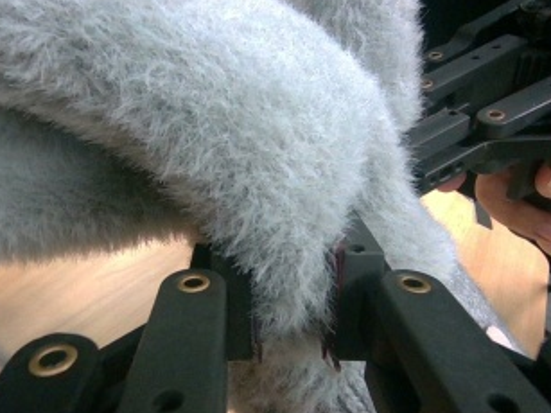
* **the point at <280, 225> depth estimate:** 8.0 centimetres
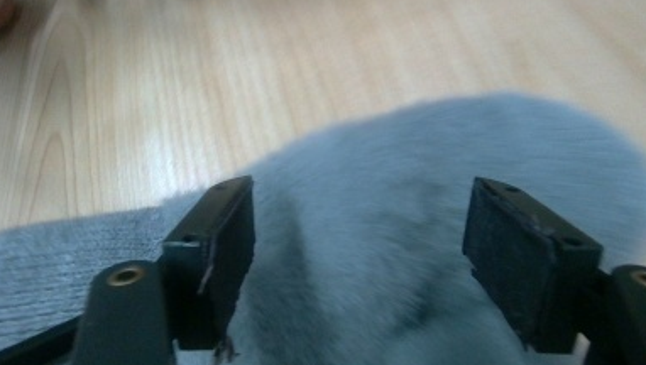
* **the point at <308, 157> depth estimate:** 15.3 centimetres
